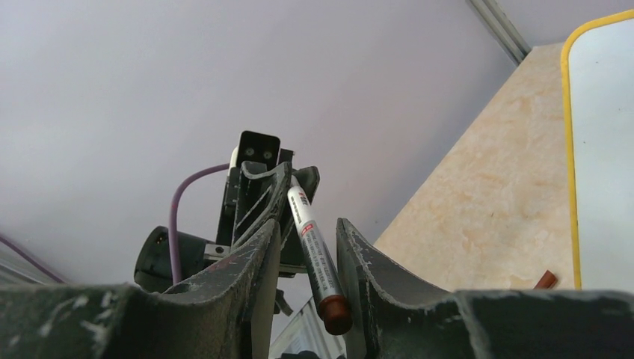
How far is the small reddish-brown cap located at (336, 314) displaced sideways from the gripper fingers? Answer: 1.0cm right to line up with the small reddish-brown cap located at (336, 314).
How far forward is the whiteboard located at (597, 56), measured from the fingertips along where the gripper points? Answer: 15.2cm along the approach axis.
From where this photo was taken, how far away is the small reddish-brown cap located at (336, 314)? Answer: 9.8cm.
In which lateral direction, left or right, does the whiteboard located at (597, 56) sit relative to the gripper? Answer: Right for the whiteboard located at (597, 56).
